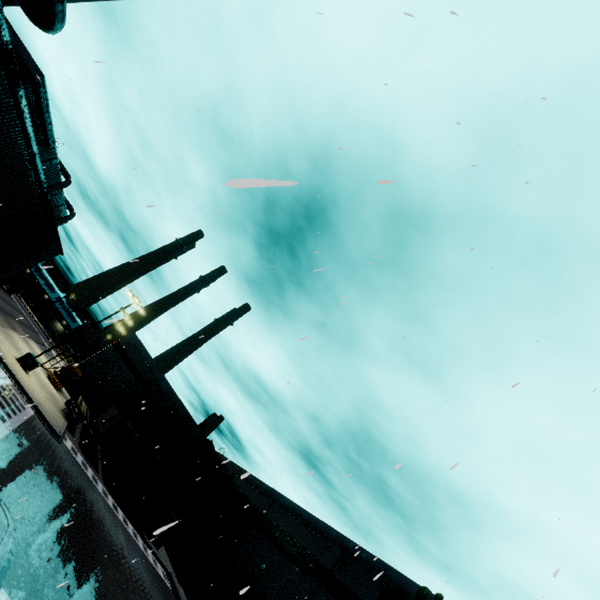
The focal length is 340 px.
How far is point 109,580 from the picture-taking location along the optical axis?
1591 centimetres

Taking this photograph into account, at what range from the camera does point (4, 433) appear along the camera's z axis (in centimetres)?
1518

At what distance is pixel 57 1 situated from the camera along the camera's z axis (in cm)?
1010

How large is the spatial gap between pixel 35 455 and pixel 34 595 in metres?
9.88

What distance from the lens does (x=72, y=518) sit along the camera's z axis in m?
16.5

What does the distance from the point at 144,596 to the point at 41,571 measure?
1200cm

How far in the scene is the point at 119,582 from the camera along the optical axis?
55.7 feet

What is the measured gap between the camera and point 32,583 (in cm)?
986

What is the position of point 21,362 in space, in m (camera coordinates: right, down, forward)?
(-22.14, 4.82, 26.88)

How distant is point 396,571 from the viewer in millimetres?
22238

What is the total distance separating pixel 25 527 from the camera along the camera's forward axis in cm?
1149

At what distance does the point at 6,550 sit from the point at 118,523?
19388 millimetres

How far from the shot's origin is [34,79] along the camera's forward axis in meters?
31.6

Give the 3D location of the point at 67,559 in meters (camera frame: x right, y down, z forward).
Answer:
(-8.69, 9.64, 13.07)

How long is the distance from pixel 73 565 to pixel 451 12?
63.3 feet

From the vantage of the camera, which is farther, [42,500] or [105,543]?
[105,543]

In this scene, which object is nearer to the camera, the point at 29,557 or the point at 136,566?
the point at 29,557

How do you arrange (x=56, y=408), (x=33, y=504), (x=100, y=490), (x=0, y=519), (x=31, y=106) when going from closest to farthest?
1. (x=0, y=519)
2. (x=33, y=504)
3. (x=100, y=490)
4. (x=56, y=408)
5. (x=31, y=106)

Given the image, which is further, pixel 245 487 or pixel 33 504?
pixel 245 487

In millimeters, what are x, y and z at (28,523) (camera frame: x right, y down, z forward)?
(-9334, 7610, 11894)

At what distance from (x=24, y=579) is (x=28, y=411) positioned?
15300 millimetres

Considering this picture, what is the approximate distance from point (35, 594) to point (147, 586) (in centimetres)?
1494

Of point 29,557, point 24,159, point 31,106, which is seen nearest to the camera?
point 24,159
